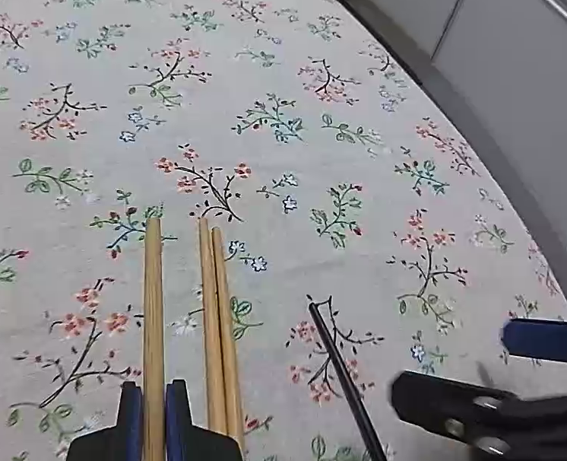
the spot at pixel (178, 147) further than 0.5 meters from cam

no

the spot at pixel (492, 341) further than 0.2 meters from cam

yes

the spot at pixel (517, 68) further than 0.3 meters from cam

yes

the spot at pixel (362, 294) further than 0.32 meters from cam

no

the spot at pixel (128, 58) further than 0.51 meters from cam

no

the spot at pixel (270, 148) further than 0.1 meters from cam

yes

